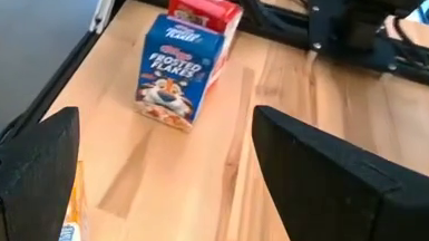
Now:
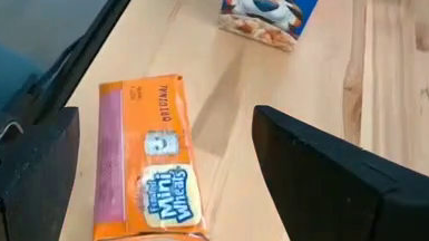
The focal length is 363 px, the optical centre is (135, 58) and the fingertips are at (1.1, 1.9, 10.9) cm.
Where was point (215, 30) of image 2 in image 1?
[131, 113]
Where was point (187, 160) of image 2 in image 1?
[76, 221]
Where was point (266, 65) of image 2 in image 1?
[168, 143]
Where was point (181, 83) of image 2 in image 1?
[82, 166]
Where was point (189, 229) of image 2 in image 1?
out of view
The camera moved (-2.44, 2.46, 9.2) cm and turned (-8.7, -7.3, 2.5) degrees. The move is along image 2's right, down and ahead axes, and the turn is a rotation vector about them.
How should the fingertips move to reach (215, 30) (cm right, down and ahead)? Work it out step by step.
Same point in image 1: (131, 113)
Lens distortion: small
Without the rotation = (131, 113) rotated by (8.7, 7.3, -2.5) degrees = (178, 57)
Parallax in x = 178 - 215 = -37 px
Pixels from centre = 178 - 135 = 43 px
Depth = (focal length · move right - pixels from centre · move ahead) / parallax = (363 · (-2.44) - 43 · 9.2) / (-37) = (-885.72 - 395.6) / (-37) = -1281.32 / (-37) = 34.6 cm
Right of the camera = (x - centre x) · depth / focal length = (215 - 135) · 34.6 / 363 = 7.6 cm
Down from the camera = (y - centre y) · depth / focal length = (30 - 58) · 34.6 / 363 = -2.7 cm
From the fingertips = (right, down, depth) - fingertips = (7.6, -2.7, 34.6) - (1.1, 1.9, 10.9) = (6.5, -4.6, 23.7) cm
Between the fingers? no
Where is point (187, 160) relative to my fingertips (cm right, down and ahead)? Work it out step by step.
Same point in image 1: (76, 221)
Lens distortion: small
Without the rotation = (76, 221) rotated by (8.7, 7.3, -2.5) degrees = (130, 158)
Parallax in x = 130 - 187 = -57 px
Pixels from centre = 130 - 135 = -5 px
Depth = (focal length · move right - pixels from centre · move ahead) / parallax = (363 · (-2.44) - (-5) · 9.2) / (-57) = (-885.72 - (-46)) / (-57) = -839.72 / (-57) = 14.7 cm
Right of the camera = (x - centre x) · depth / focal length = (187 - 135) · 14.7 / 363 = 2.1 cm
Down from the camera = (y - centre y) · depth / focal length = (160 - 58) · 14.7 / 363 = 4.1 cm
From the fingertips = (right, down, depth) - fingertips = (2.1, 4.1, 14.7) - (1.1, 1.9, 10.9) = (1.0, 2.2, 3.8) cm
Between the fingers? no
